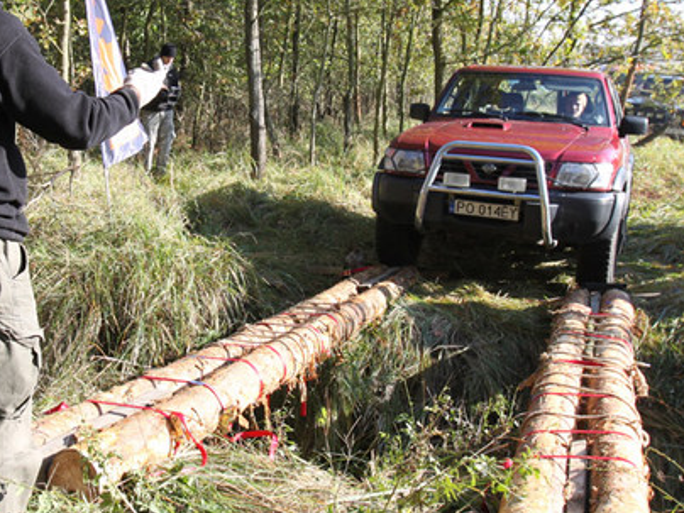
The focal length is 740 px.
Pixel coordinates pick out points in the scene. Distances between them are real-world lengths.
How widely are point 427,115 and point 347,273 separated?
1.76 metres

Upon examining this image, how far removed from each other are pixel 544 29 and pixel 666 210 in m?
3.14

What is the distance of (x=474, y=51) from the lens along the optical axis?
12.3 m

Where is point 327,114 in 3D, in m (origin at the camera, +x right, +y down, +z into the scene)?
(-0.45, -3.97, 20.66)

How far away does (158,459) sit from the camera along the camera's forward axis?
10.3 feet

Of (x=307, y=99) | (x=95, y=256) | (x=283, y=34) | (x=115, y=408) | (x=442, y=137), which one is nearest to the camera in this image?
(x=115, y=408)

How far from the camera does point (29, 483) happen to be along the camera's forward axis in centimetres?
209

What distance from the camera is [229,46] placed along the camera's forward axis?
15.3 metres

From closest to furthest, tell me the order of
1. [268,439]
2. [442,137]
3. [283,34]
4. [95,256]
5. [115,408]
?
1. [115,408]
2. [268,439]
3. [95,256]
4. [442,137]
5. [283,34]

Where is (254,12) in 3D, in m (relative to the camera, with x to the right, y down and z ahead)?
(-1.16, -3.22, 9.62)

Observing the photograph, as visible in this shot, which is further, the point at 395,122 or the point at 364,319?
the point at 395,122

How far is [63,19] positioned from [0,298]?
6.56 metres

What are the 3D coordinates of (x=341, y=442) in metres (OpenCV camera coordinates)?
(-0.02, 1.18, 4.81)

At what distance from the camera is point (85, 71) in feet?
27.9

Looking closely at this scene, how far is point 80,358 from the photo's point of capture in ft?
15.3

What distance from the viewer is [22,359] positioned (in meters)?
1.97

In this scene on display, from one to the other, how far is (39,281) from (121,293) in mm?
580

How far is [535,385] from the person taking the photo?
4.24 meters

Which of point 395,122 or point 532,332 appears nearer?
point 532,332

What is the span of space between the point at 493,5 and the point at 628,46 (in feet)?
7.18

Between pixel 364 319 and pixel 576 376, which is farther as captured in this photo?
pixel 364 319

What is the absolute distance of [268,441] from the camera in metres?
4.20

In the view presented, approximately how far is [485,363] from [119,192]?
363 centimetres
